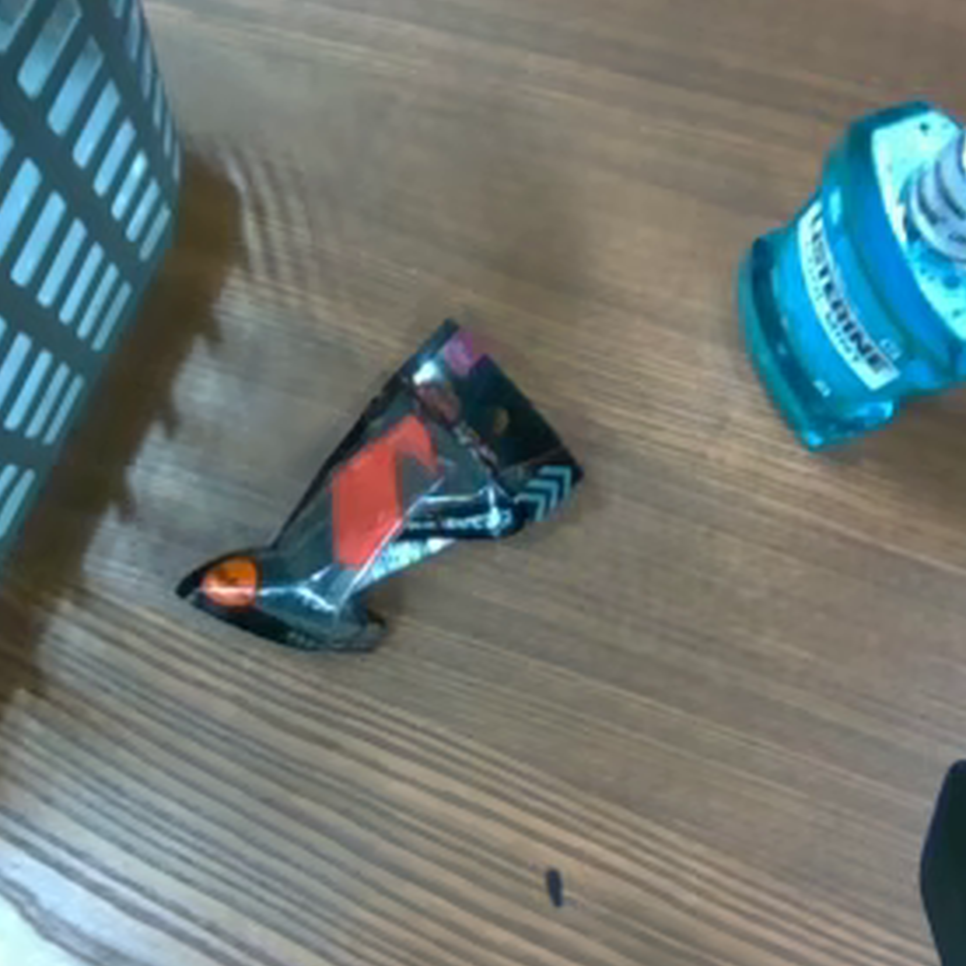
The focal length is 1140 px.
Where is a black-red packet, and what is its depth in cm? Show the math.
Position in the image: (449, 470)
Opposite edges: (273, 639), (521, 397)
Span in pixels = √((521 − 273)² + (639 − 397)²) = 347 px
Physical span ≈ 12.3 cm
Distance = focal length × physical span / span in pixels = 1140 × 12.3 / 347 = 40.4 cm
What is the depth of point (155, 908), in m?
0.406
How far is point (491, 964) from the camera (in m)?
0.393
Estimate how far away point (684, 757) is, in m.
0.400
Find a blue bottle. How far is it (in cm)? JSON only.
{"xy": [887, 285], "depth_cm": 30.2}
